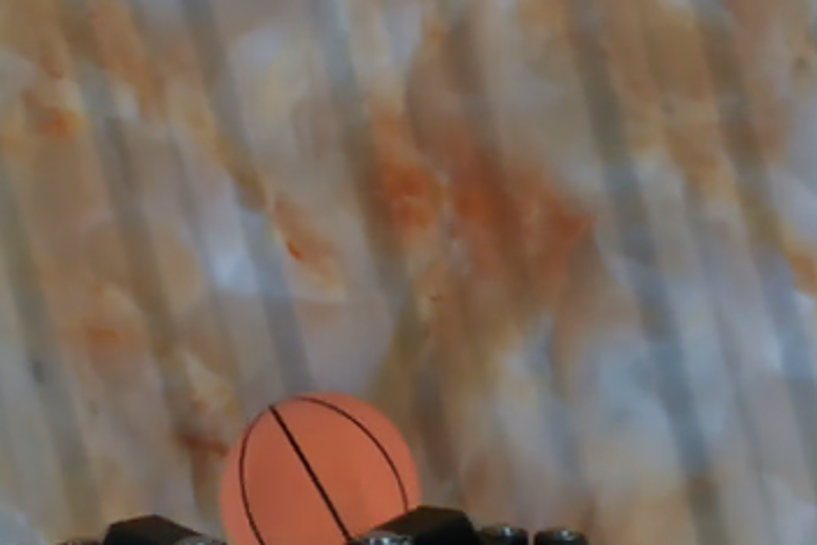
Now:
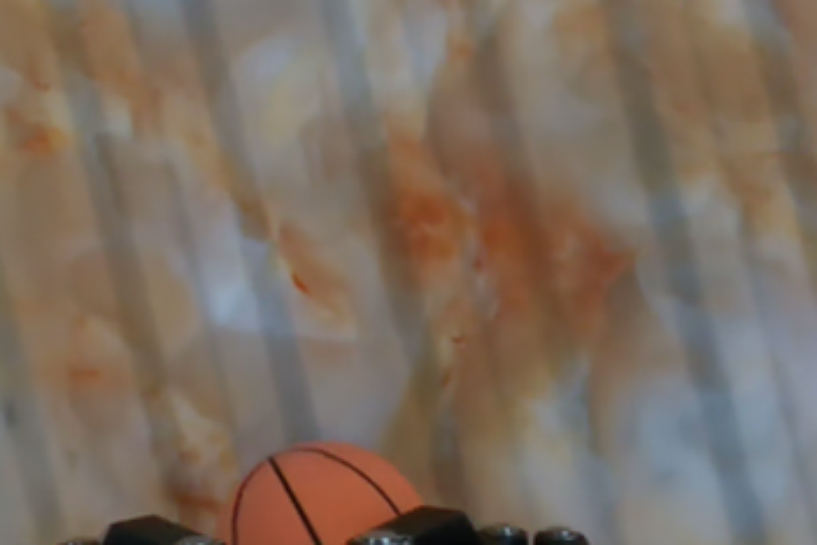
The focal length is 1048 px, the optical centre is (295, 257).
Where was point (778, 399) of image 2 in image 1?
[720, 345]
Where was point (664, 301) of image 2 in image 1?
[619, 260]
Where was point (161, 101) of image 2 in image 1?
[165, 86]
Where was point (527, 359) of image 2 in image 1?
[497, 314]
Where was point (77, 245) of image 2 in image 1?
[92, 219]
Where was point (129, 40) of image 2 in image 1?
[134, 31]
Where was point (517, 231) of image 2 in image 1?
[488, 200]
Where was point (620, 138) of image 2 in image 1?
[579, 114]
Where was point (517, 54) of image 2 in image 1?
[487, 39]
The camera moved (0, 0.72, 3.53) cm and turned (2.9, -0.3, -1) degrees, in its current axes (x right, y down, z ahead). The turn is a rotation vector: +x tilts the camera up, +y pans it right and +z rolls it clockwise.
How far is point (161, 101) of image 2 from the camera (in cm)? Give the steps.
Same point in image 1: (165, 86)
Lens distortion: small
With the camera's turn undone = (165, 86) rotated by (-2.9, 0.3, 1) degrees = (174, 138)
Disparity in y = 138 - 101 = 37 px
Pixels from centre = 138 - 257 = -119 px
Depth = (focal length · move down - pixels from centre · move ahead) / disparity = (1048 · 0.72 - (-119) · 3.53) / 37 = (754.56 - (-420.07)) / 37 = 1174.63 / 37 = 31.7 cm
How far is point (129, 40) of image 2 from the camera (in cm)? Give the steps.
Same point in image 1: (134, 31)
Lens distortion: small
With the camera's turn undone = (134, 31) rotated by (-2.9, 0.3, 1) degrees = (145, 83)
Disparity in y = 83 - 40 = 43 px
Pixels from centre = 83 - 257 = -174 px
Depth = (focal length · move down - pixels from centre · move ahead) / disparity = (1048 · 0.72 - (-174) · 3.53) / 43 = (754.56 - (-614.22)) / 43 = 1368.78 / 43 = 31.8 cm
